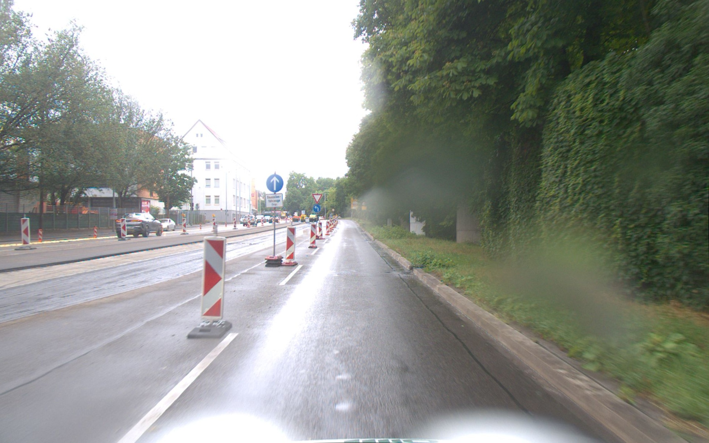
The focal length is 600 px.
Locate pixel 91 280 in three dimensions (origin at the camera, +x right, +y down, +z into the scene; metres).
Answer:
(-6.76, 1.49, 15.01)

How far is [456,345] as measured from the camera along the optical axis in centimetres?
743

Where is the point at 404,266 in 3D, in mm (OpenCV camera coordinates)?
(1540, 1597, 20625)

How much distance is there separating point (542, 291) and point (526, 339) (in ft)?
11.8

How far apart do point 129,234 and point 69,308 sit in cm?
2638

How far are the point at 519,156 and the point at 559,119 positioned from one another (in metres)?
4.93

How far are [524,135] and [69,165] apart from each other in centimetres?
3875

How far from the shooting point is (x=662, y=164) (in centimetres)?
971

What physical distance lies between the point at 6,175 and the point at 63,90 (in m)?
6.89

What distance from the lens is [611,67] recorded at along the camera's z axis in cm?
1033

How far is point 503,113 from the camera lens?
17726 mm

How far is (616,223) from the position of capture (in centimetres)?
1020

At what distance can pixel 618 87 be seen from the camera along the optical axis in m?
10.0

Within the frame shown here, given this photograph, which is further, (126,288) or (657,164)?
(126,288)

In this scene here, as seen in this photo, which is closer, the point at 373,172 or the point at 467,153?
the point at 467,153

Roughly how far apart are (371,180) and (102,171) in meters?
30.2

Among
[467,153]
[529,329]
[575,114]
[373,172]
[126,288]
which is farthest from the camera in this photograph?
[373,172]

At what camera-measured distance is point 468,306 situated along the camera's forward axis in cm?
1017

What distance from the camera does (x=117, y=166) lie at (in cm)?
5108

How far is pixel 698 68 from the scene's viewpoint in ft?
27.7

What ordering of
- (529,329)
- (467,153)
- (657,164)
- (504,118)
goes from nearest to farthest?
(529,329)
(657,164)
(467,153)
(504,118)

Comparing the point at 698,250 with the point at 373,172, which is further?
the point at 373,172

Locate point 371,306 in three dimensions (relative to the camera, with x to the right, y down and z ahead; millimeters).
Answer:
(200, 1556, 10969)
